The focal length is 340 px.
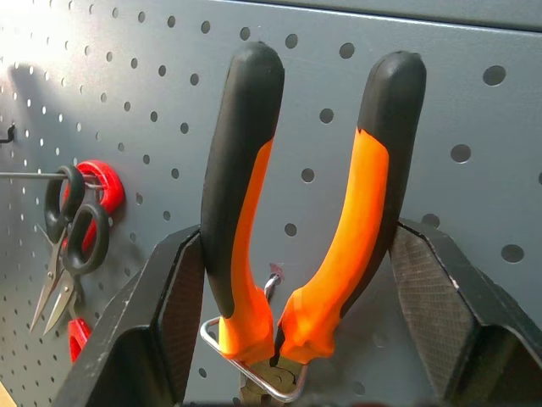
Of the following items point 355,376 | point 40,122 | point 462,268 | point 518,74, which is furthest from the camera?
point 40,122

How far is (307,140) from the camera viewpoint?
0.131m

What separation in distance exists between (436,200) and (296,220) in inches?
2.05

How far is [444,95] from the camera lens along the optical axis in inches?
4.18

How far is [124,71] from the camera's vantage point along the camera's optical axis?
0.626 feet

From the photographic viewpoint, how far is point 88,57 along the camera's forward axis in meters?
0.211

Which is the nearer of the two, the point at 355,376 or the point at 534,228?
the point at 534,228

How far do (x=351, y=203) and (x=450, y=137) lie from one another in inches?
1.94

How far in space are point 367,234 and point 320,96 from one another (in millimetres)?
66

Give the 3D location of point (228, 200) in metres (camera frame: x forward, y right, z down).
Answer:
(0.076, -0.009, -0.001)

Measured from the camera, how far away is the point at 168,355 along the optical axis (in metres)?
0.064

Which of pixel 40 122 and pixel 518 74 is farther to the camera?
pixel 40 122

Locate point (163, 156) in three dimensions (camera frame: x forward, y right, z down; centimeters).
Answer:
(17.8, -5.5, -2.5)

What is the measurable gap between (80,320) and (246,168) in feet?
0.732

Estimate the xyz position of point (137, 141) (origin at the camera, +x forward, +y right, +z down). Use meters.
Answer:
(0.190, -0.074, -0.036)

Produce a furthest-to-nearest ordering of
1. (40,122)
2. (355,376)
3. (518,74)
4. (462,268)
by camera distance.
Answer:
(40,122) → (355,376) → (518,74) → (462,268)

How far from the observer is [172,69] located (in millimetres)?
169

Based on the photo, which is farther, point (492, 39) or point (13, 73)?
point (13, 73)

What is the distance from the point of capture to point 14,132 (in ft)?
0.929

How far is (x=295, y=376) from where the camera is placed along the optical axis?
12.1cm

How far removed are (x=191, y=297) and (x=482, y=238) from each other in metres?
0.091

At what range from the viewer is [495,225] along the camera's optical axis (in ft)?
0.339

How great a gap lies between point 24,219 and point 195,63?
23.0 cm
